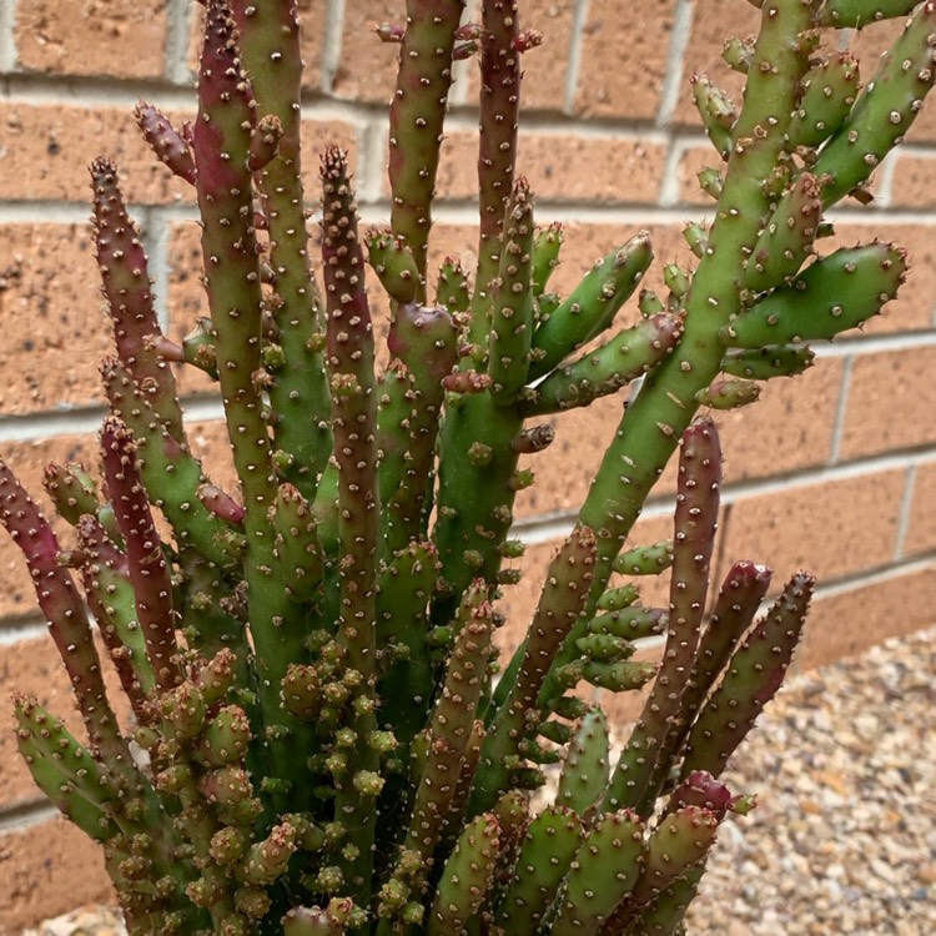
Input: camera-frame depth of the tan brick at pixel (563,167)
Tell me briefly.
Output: The tan brick at pixel (563,167) sits about 1.5 metres away.
